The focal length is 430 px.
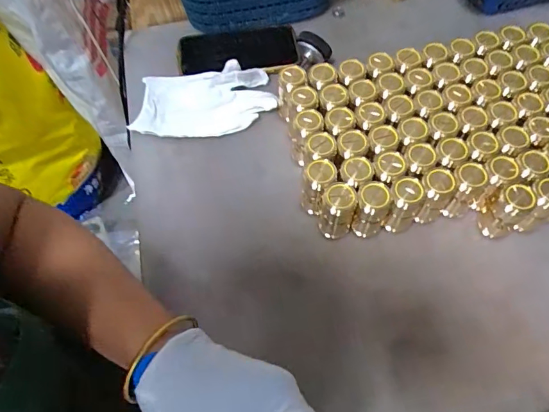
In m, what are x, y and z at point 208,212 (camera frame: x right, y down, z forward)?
(-0.070, 0.007, 0.461)

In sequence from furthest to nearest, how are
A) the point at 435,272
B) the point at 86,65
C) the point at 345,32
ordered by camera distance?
the point at 86,65, the point at 345,32, the point at 435,272

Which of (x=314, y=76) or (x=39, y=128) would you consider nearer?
(x=314, y=76)

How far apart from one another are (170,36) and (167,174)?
20.3 centimetres

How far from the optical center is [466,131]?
439 millimetres

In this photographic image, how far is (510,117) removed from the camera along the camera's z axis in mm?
437

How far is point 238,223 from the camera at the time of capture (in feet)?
1.482

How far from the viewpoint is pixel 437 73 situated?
474mm

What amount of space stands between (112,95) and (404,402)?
0.693m

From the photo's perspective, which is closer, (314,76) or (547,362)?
(547,362)

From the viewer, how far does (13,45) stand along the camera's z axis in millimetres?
793

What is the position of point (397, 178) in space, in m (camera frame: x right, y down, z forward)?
(0.116, -0.026, 0.408)

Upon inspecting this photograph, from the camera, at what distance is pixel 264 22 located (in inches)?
22.84

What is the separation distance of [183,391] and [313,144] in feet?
0.868

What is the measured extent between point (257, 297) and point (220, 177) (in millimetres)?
142

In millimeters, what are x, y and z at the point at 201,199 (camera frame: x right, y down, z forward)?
(-78, -7, 469)

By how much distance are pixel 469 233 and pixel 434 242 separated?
0.041 m

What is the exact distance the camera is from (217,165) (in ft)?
1.594

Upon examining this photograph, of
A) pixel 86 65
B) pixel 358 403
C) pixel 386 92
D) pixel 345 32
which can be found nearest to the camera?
pixel 358 403

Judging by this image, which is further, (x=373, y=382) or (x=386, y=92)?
(x=386, y=92)

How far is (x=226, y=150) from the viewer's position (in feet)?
1.627

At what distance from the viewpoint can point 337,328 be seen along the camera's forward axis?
0.405 m

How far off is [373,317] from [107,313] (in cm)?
23.7
